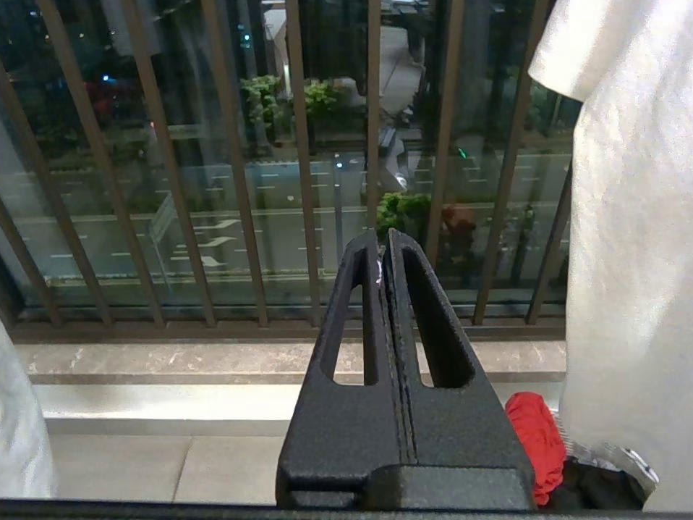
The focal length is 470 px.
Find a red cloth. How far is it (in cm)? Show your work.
Location: (529, 416)
Opposite edges: (523, 392), (554, 487)
Span in the image = √((554 - 523)² + (487 - 392)²) = 100 px
Physical span ≈ 16.9 cm
Distance from the camera = focal length · physical span / span in the image = 470 · 16.9 / 100 = 79.4 cm
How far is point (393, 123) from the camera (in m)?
0.896
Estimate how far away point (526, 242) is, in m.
1.069
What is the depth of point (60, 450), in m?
1.214
